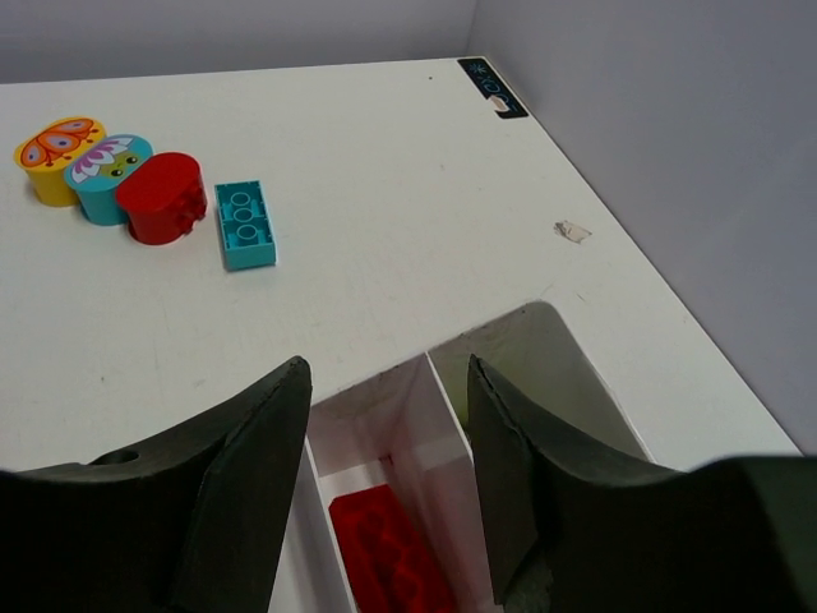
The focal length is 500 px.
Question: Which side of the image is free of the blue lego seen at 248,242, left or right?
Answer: right

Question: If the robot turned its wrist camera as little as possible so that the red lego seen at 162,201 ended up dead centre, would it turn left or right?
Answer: left

